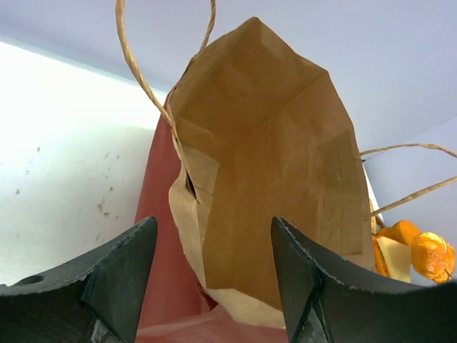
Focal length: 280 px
Question: Measured only along the gripper's pointing direction, how far away from the fingertips is the paper bag seen at column 265, row 144 (mm)?
Answer: approximately 232 mm

Question: How far do I shift left or right to line up with the paper bag seen at column 265, row 144 (mm)?
Answer: right 60 mm

